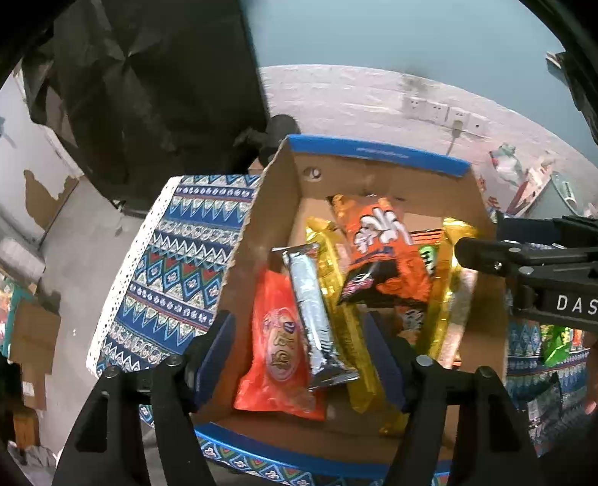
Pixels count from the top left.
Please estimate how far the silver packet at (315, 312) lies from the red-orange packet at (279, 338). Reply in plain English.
A straight line from the silver packet at (315, 312) to the red-orange packet at (279, 338) would be 4.0 cm long.
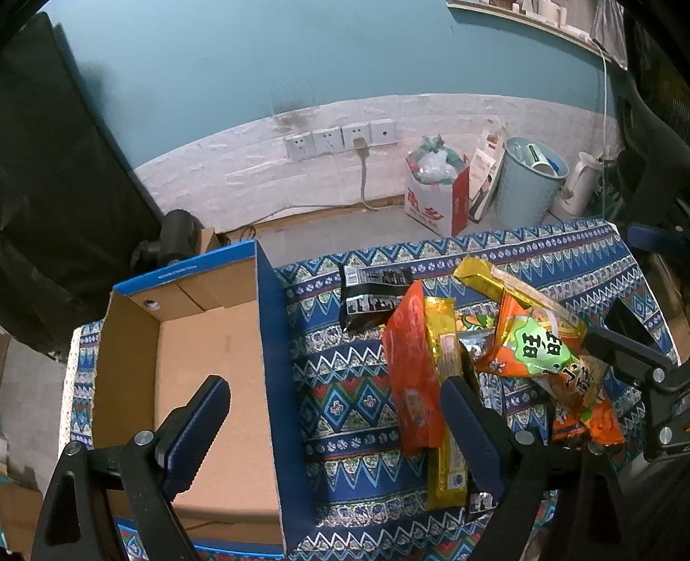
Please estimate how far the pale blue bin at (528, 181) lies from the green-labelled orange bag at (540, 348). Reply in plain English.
A straight line from the pale blue bin at (528, 181) to the green-labelled orange bag at (540, 348) would be 68.6 cm long.
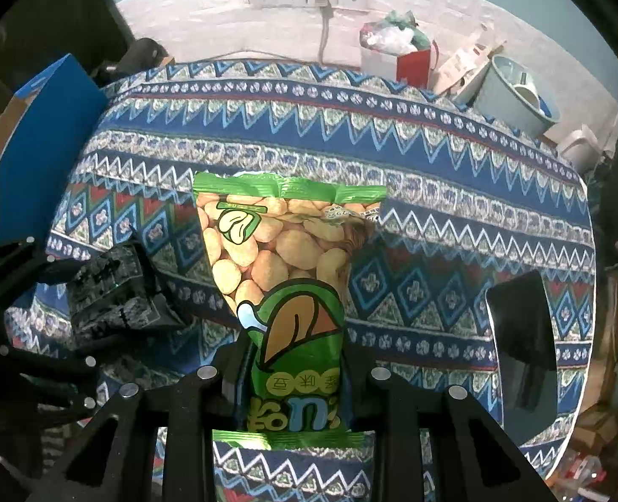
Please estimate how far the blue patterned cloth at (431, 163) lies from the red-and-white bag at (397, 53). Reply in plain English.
A straight line from the blue patterned cloth at (431, 163) to the red-and-white bag at (397, 53) would be 43.3 cm long.
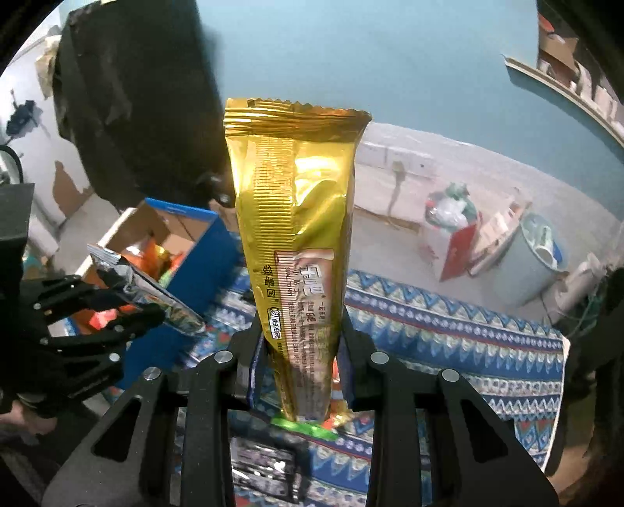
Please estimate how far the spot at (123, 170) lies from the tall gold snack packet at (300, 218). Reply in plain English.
A straight line from the spot at (123, 170) to the tall gold snack packet at (300, 218) would be 85.2 cm long.
